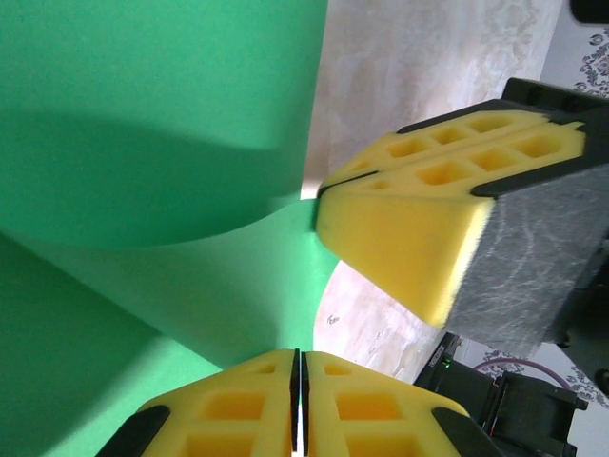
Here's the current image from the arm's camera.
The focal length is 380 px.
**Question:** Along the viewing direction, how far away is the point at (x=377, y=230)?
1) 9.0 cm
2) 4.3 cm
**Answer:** 1) 9.0 cm

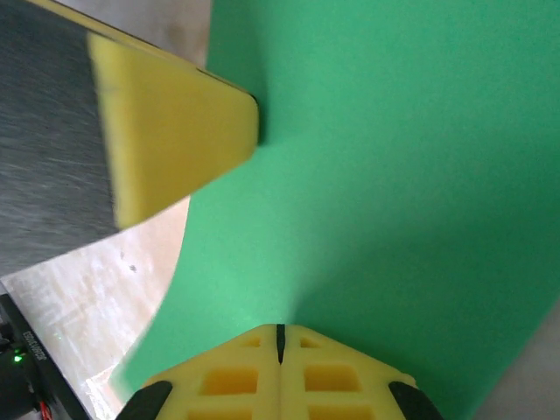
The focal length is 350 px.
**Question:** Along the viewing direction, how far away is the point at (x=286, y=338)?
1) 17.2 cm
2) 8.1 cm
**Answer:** 2) 8.1 cm

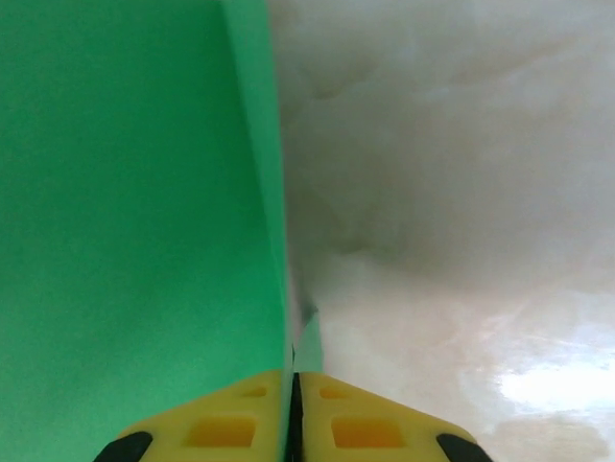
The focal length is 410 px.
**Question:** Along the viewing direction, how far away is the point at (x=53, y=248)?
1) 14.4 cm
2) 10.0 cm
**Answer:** 1) 14.4 cm

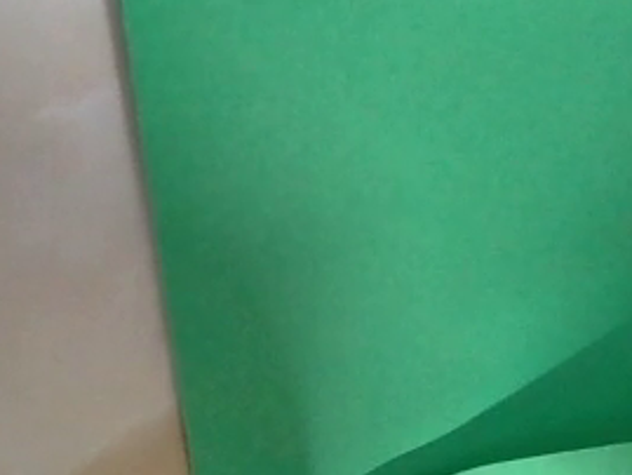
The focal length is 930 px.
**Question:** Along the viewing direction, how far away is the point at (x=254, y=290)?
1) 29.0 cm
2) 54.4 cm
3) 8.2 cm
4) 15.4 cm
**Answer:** 3) 8.2 cm

